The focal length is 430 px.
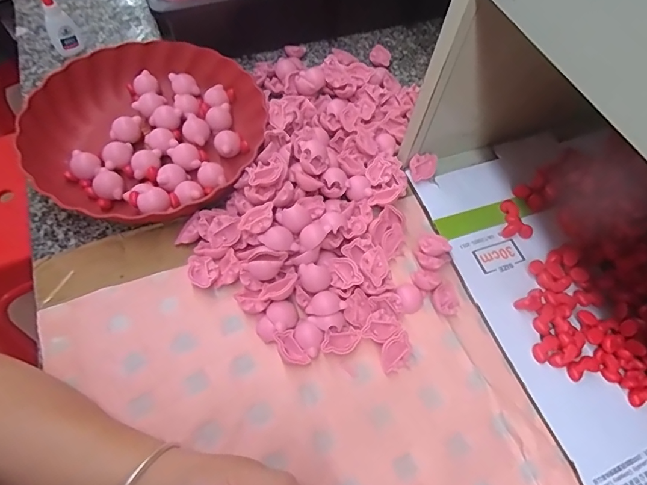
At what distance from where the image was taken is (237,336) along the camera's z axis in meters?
0.38

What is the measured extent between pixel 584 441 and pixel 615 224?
0.754 feet

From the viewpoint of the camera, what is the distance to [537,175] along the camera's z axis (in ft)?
1.55

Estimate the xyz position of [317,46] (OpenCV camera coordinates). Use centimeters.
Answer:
(-0.8, -27.4, 59.7)

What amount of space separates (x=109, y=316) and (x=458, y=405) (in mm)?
314

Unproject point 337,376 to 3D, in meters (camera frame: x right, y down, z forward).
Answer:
(0.012, 0.118, 0.373)

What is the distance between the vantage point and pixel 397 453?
342 millimetres

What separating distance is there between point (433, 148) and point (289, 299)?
23.0 centimetres

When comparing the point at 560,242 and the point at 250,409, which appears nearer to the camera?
the point at 250,409

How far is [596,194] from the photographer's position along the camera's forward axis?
0.46m

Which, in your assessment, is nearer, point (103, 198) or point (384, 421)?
point (384, 421)

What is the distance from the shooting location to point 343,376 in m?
0.37

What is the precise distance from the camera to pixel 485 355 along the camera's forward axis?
1.266 feet

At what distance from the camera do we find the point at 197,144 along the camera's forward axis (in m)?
0.47

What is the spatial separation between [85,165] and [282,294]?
24.5 centimetres

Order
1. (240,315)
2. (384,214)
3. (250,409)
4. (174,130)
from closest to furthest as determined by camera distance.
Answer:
(250,409), (240,315), (384,214), (174,130)

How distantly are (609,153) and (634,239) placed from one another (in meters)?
0.11

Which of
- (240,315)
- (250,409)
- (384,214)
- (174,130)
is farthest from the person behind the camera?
(174,130)

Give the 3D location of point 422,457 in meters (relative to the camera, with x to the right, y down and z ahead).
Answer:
(0.079, 0.173, 0.342)

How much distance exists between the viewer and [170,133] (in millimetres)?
463

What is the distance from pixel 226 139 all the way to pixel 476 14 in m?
0.27

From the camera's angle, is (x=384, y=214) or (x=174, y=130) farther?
(x=174, y=130)

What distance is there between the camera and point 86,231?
430 mm
